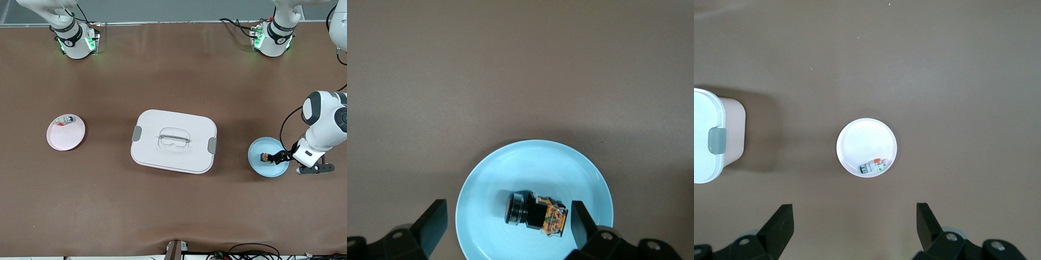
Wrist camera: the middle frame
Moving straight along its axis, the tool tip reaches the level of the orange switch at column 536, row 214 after 7 centimetres.
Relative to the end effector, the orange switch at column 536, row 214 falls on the right.
